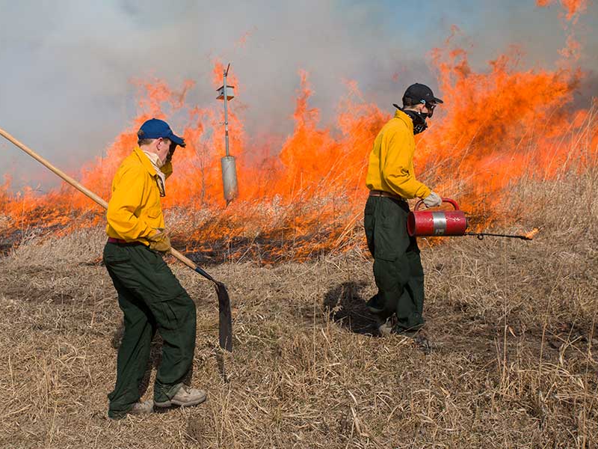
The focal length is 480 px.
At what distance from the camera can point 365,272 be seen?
5.70m

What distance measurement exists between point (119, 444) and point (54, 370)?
3.48 ft

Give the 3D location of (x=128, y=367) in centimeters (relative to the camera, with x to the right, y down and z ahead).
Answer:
(-108, 91, 304)

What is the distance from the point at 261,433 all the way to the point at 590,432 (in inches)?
67.2

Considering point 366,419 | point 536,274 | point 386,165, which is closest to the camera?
point 366,419

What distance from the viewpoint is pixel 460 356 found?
132 inches

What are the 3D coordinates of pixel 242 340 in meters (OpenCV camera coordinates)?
(-0.45, 0.93, 3.84)

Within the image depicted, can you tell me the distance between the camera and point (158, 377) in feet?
10.0

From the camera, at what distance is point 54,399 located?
3.31 m

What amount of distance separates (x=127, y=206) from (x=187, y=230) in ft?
19.4

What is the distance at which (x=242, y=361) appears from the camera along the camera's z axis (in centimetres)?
359

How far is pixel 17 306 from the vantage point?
4.93m

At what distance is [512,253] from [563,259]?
0.59 m

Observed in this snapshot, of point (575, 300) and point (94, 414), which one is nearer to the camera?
point (94, 414)

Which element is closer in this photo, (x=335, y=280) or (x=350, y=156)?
(x=335, y=280)

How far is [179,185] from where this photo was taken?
37.7ft

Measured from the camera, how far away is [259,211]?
871 centimetres

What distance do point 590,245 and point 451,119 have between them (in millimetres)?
4375

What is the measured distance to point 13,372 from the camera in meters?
3.55

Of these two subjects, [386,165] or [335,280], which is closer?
[386,165]

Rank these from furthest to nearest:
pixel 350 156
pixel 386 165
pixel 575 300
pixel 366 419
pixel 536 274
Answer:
pixel 350 156 > pixel 536 274 > pixel 575 300 > pixel 386 165 > pixel 366 419

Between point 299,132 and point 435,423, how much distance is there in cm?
1051

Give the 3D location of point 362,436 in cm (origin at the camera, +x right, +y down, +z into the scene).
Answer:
(34, 115, 260)
